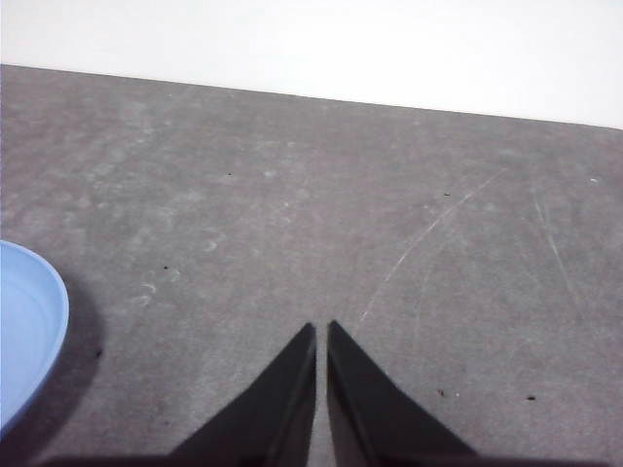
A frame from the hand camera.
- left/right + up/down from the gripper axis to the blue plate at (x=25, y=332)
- left: 170 millimeters, down: 74 millimeters
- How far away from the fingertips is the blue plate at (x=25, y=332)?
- 217 millimeters
